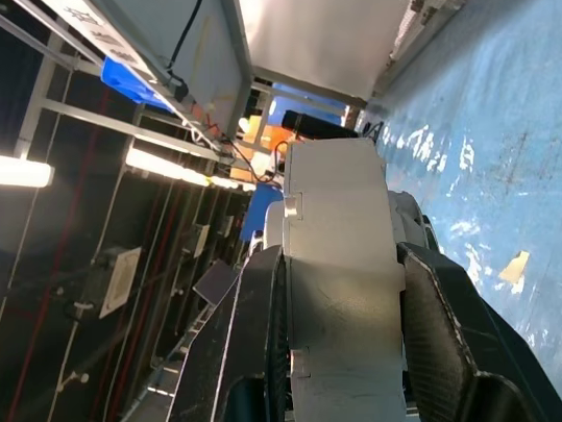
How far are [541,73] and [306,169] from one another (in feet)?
1.033

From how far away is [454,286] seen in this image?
7.2cm

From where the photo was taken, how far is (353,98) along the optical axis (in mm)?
1139

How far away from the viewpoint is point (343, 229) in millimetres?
91

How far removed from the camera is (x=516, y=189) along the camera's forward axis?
30.9 centimetres

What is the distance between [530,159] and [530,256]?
80 mm

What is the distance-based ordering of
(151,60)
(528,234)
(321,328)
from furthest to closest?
(151,60) → (528,234) → (321,328)

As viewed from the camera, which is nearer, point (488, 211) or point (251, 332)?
point (251, 332)

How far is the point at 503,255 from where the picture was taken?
11.77 inches

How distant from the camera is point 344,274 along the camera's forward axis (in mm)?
87

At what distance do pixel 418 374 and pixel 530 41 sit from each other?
15.41 inches

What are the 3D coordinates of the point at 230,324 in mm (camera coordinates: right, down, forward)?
(-8, 19, 70)

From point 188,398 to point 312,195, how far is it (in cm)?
5.2

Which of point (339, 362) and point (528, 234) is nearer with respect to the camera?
point (339, 362)

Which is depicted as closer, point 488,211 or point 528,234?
point 528,234

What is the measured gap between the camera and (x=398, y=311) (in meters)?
0.085

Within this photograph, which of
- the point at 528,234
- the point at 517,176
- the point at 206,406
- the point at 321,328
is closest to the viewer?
the point at 206,406

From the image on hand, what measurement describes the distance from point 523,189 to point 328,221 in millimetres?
267

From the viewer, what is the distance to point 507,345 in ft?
0.208

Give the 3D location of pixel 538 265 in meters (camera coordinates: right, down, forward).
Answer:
(0.162, 0.034, 0.255)

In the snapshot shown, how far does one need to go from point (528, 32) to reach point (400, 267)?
387 mm

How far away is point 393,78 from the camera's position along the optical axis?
92.8 cm

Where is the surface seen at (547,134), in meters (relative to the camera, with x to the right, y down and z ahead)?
(0.191, -0.054, 0.291)
